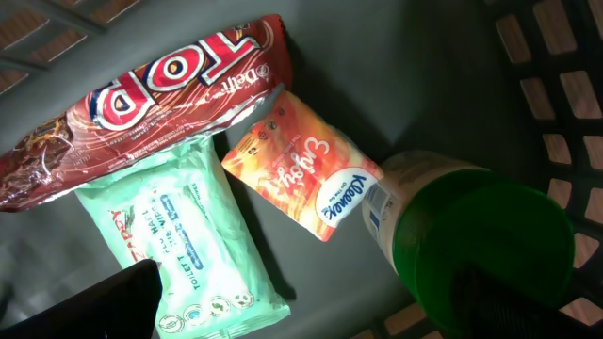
In the wrist camera image, what side-to-side and up-down translation aligns the tool tip with the green-lidded bottle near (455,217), in m? Digits only. Count left and up as positive.
-0.058, 0.005
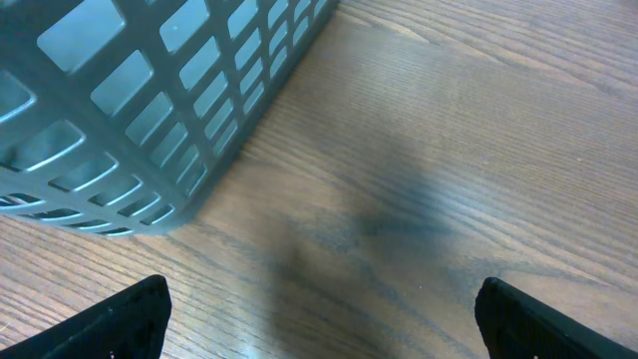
In the wrist camera image, what side-to-side and up-down translation aligns the tool tip with the grey basket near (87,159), in m? Digits only. Count left and up as positive.
0.081, 0.029
